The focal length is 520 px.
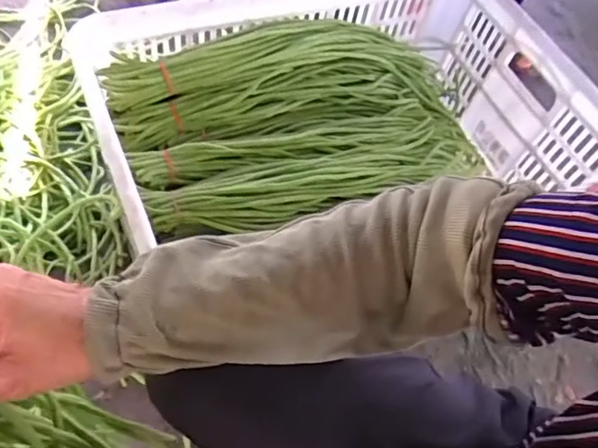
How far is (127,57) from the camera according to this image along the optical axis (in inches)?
26.17

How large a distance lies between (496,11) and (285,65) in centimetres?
33.3

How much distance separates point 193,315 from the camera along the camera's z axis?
0.294 m

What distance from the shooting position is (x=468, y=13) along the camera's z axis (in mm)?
838

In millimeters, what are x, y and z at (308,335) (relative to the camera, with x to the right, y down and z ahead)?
(6, 75, 351)

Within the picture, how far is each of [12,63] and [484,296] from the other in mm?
978

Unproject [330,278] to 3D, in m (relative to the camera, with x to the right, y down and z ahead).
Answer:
(0.019, 0.034, 0.322)

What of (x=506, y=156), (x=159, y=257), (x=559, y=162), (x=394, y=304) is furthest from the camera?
(x=506, y=156)

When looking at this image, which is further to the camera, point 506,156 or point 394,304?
point 506,156

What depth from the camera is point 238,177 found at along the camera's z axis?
0.645m

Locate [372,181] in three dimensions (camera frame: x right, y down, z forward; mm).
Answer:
(93, -54, 676)

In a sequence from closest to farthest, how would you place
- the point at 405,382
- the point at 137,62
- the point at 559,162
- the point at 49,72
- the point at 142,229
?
1. the point at 405,382
2. the point at 142,229
3. the point at 137,62
4. the point at 559,162
5. the point at 49,72

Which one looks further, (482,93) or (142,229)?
(482,93)

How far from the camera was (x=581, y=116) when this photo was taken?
70.8 centimetres

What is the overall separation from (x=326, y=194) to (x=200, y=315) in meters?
0.386

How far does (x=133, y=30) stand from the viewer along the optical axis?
66.3 cm

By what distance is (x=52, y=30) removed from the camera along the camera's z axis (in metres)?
1.077

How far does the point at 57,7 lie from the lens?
42.15 inches

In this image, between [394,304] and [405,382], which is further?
[405,382]

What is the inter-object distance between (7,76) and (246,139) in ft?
1.815

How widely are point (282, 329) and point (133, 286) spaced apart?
100mm

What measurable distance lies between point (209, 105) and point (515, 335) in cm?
48.6

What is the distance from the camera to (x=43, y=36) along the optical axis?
1.057 meters
